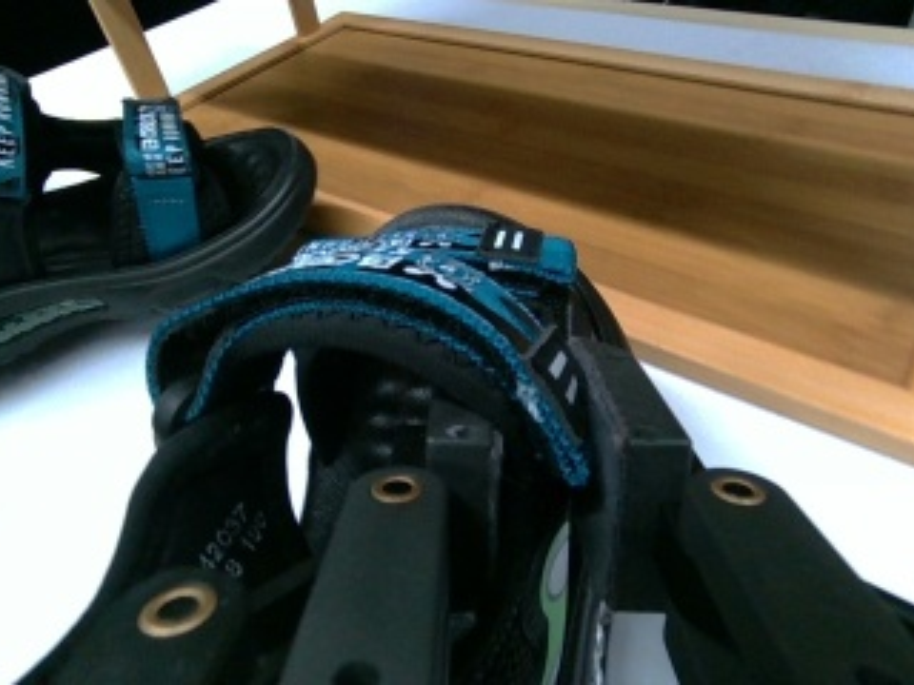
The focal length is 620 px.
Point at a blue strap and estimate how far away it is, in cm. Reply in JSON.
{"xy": [158, 166], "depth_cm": 21.6}
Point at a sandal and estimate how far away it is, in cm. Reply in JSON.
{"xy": [4, 264], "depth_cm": 21.1}
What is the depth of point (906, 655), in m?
0.046
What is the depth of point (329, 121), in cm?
36.9
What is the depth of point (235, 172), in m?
0.257
